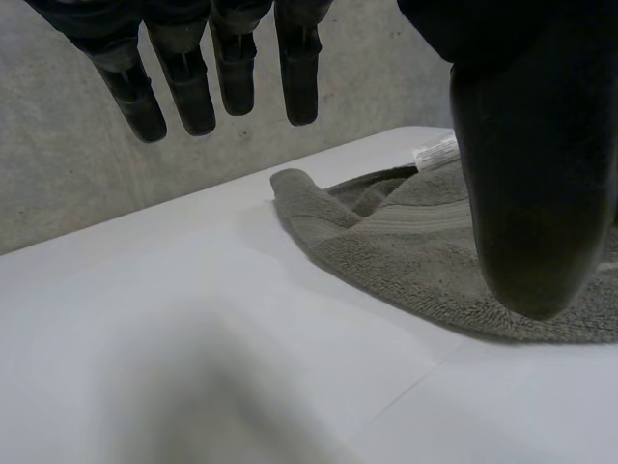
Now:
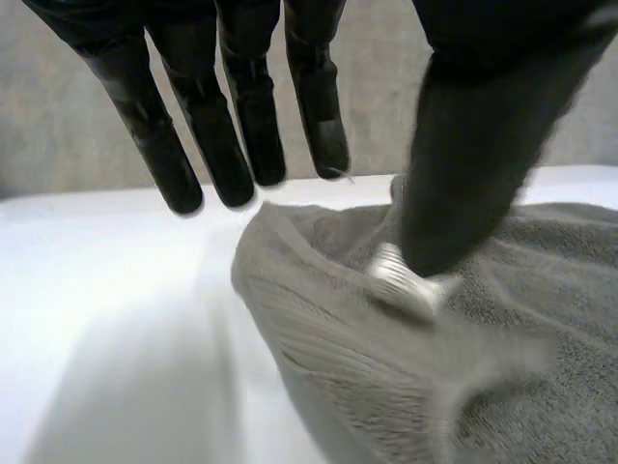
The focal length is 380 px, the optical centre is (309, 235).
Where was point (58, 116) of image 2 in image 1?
out of view
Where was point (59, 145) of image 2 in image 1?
out of view
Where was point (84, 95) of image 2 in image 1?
out of view
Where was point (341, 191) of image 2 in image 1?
[132, 237]
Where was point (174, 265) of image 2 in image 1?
out of view
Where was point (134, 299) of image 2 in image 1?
out of view
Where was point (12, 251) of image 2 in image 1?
out of view
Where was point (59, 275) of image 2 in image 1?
out of view
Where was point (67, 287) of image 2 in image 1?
out of view
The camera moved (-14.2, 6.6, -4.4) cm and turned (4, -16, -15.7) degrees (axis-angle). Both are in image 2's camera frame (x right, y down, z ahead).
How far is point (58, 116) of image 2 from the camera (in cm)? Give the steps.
Match in image 1: out of view, so can't triangulate
Estimated depth ≈ 57.1 cm
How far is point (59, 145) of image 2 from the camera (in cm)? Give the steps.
Match in image 1: out of view, so can't triangulate
Estimated depth ≈ 58.4 cm
